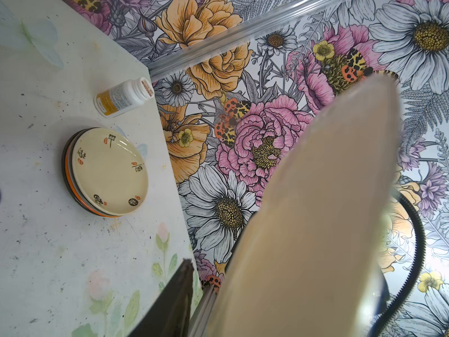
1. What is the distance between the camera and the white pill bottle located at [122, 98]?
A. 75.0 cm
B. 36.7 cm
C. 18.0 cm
B
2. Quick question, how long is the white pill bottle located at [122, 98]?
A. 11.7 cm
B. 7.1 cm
A
